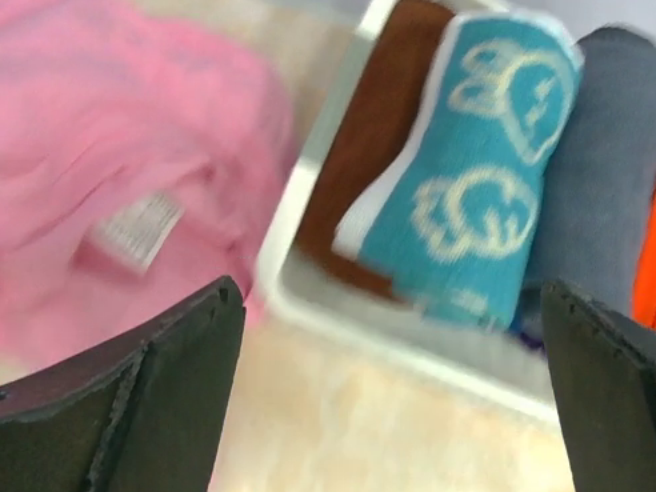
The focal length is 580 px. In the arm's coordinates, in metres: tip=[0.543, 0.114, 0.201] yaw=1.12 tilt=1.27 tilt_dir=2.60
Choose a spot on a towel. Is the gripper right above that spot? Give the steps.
Towel: pixel (64, 152)
Going straight down, the gripper lands at: (294, 373)
Gap right in the picture: about -0.110 m
Gap up in the picture: about 0.073 m
Picture right, in the arm's axes = (cos(yaw), sin(yaw)) = (cos(1.12), sin(1.12)) = (0.436, 0.900)
Picture up, in the arm's axes = (-sin(yaw), cos(yaw)) = (-0.900, 0.436)
Move = gap right * picture right + gap up * picture up = -0.110 * (0.436, 0.900) + 0.073 * (-0.900, 0.436) = (-0.114, -0.067) m
Goal = tip + move = (0.543, 0.114) + (-0.114, -0.067) = (0.429, 0.047) m
Length of the move = sqrt((-0.114)^2 + (-0.067)^2) = 0.132 m
Lined up (within 0.02 m)? 0.132 >= 0.02, so no
